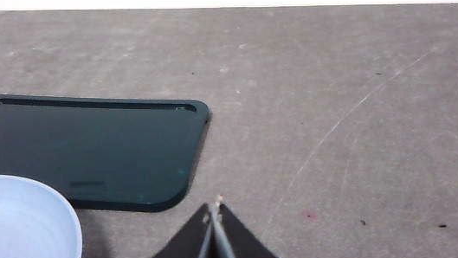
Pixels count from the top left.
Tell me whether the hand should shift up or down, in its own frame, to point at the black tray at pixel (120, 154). down
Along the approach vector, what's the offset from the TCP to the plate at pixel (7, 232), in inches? 5.3
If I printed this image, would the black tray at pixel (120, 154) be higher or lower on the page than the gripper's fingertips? higher
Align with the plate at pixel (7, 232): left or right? left
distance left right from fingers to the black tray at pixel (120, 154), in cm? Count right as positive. -8.3
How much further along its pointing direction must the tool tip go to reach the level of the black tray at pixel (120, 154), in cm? 21.5
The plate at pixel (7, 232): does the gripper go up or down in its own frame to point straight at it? down
